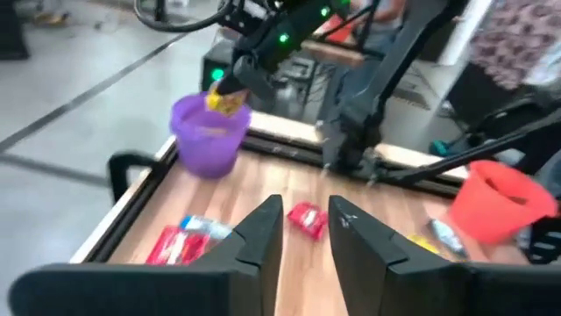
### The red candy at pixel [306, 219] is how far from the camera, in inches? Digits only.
19.9

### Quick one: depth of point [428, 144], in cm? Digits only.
278.3

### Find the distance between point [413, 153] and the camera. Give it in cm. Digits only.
79.1

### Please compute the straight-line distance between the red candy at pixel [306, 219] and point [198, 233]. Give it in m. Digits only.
0.185

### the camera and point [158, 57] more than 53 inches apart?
Yep.

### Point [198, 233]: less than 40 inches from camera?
Yep.

